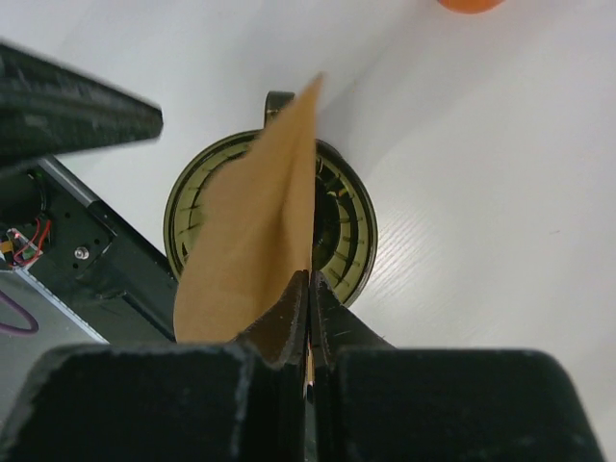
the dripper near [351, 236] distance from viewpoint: 7.9 in
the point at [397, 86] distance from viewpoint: 14.0 in
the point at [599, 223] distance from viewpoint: 15.0 in
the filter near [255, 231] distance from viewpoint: 6.2 in
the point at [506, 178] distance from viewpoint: 14.7 in
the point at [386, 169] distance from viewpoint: 14.8 in
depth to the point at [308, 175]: 5.8 in
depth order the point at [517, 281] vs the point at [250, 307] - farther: the point at [517, 281]
